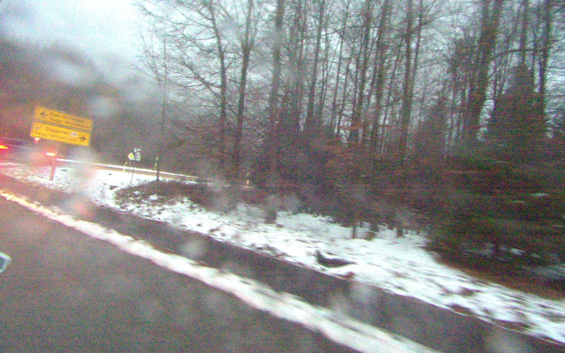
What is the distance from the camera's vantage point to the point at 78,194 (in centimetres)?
1125

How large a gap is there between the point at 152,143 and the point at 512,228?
1555cm

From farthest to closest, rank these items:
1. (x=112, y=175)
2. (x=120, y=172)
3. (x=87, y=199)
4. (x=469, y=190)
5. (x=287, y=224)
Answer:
(x=120, y=172) → (x=112, y=175) → (x=287, y=224) → (x=87, y=199) → (x=469, y=190)

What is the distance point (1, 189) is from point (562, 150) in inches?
609

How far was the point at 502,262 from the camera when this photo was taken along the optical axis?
635 cm

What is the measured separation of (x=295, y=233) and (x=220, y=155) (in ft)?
21.8

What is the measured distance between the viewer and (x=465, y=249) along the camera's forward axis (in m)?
8.32

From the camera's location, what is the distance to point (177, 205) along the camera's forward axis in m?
11.7

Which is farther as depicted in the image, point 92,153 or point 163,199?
point 92,153

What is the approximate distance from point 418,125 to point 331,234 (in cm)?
601

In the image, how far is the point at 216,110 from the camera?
13.9 m

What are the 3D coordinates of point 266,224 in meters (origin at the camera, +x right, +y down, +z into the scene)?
(-0.60, 1.36, 10.18)

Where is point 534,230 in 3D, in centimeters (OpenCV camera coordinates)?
(504, 90, 583)

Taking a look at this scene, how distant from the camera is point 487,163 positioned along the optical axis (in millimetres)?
6870

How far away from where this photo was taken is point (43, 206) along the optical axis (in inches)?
291

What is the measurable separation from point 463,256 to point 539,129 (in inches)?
132

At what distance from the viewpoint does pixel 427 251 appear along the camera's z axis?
7638 mm

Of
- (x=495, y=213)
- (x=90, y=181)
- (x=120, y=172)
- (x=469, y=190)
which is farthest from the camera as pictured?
(x=120, y=172)

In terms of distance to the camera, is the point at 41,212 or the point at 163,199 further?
the point at 163,199

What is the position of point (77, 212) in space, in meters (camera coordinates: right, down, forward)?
(-5.17, 0.67, 7.29)

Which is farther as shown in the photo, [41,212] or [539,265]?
[41,212]

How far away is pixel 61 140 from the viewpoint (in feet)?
44.4

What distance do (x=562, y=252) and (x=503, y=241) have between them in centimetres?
138
